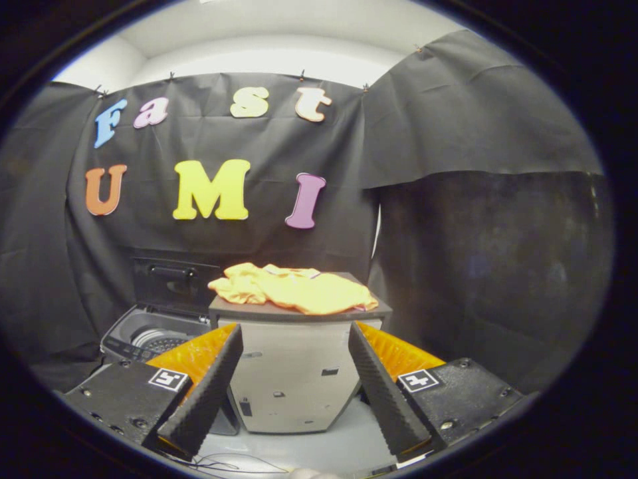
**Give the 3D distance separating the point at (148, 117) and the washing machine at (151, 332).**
1208 millimeters.

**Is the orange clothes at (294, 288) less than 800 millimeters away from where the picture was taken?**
Yes.

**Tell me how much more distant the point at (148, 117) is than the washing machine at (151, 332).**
129 millimeters.

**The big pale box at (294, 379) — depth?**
433 millimeters.

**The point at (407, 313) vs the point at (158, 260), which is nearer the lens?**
The point at (158, 260).

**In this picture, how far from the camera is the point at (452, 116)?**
437 millimeters.

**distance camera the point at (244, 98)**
804 millimeters.

